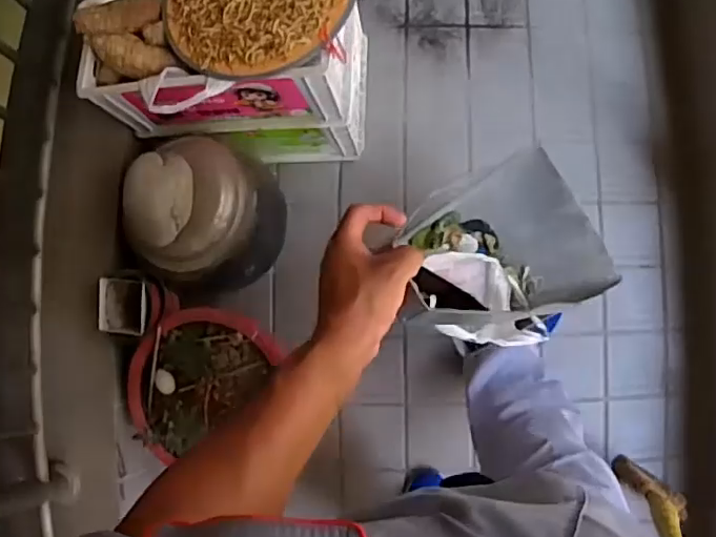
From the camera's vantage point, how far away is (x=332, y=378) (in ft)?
1.61

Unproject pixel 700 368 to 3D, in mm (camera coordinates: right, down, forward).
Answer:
(783, 240, 1330)

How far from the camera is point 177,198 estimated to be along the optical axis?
1089mm

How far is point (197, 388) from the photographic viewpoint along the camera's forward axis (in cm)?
125.2

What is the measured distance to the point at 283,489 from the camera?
466 mm

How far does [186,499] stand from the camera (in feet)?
1.43

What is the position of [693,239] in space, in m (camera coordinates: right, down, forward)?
(0.767, -0.064, 1.339)

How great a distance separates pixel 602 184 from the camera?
57.81 inches

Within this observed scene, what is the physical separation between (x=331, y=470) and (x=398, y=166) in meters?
0.71

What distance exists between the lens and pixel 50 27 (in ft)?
4.08

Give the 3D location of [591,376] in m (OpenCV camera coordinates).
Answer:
(0.535, 0.255, 1.415)

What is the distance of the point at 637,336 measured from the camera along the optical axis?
142.3 cm

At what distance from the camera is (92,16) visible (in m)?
1.03
